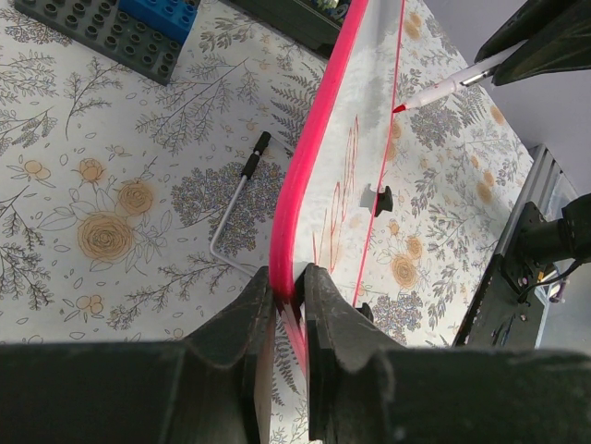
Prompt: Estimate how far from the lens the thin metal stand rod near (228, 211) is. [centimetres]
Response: 36.5

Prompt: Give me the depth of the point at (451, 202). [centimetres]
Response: 57.6

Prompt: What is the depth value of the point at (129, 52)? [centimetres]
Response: 35.8

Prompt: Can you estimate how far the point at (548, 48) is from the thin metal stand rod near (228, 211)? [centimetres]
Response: 26.4

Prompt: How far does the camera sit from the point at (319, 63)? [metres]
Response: 0.512

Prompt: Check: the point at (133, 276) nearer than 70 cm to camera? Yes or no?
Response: Yes

